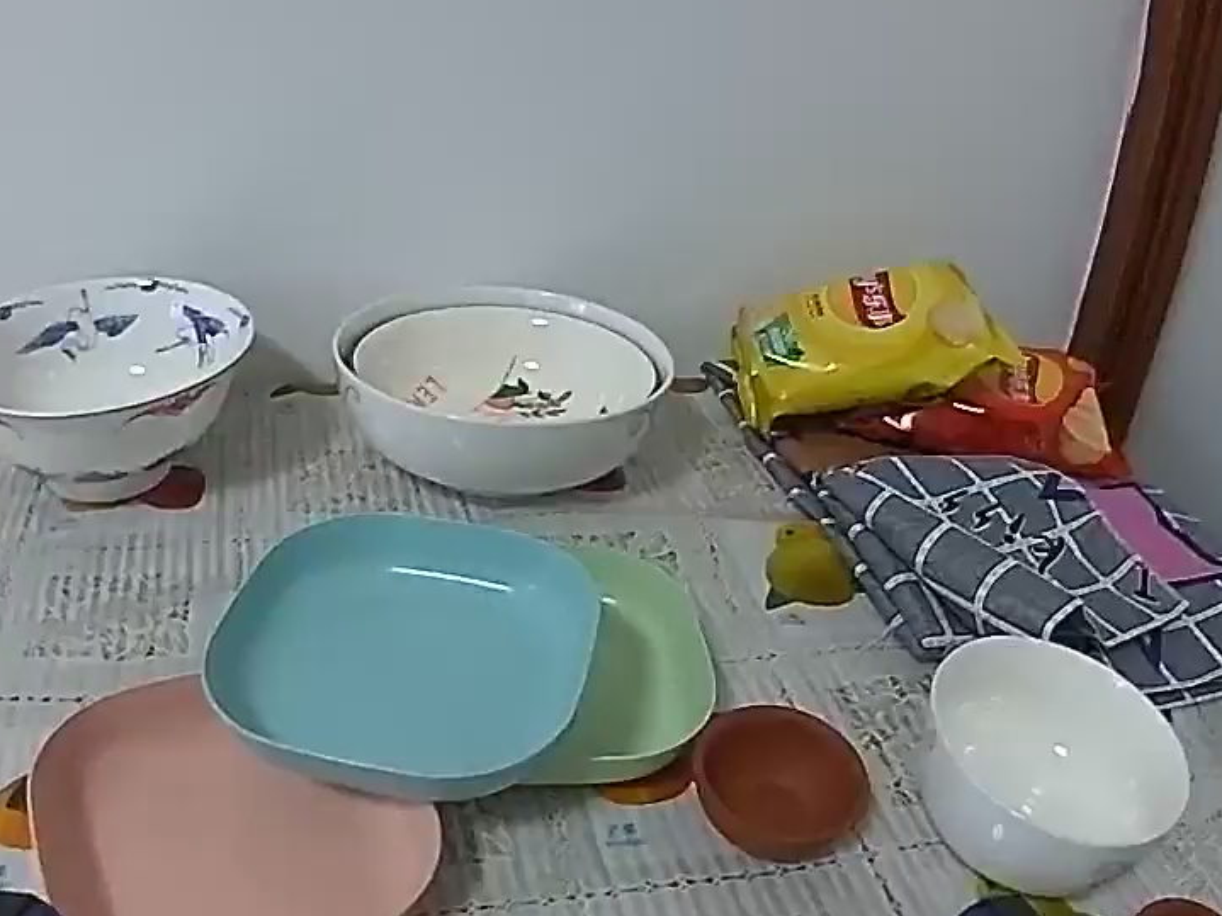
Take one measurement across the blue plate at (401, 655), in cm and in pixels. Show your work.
True size ≈ 14.3 cm
Edge pixels: (222, 615), (582, 691)
Apparent size = √((582 - 222)² + (691 - 615)²) = 368 px
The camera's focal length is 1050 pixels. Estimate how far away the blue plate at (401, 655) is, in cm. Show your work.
Distance = focal length × true size / apparent size = 1050 × 14.3 / 368 = 40.8 cm
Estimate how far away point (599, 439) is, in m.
0.532
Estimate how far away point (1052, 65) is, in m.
0.636
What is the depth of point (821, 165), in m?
0.660
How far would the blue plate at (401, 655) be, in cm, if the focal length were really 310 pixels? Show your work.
Distance = focal length × true size / apparent size = 310 × 14.3 / 368 = 12.0 cm
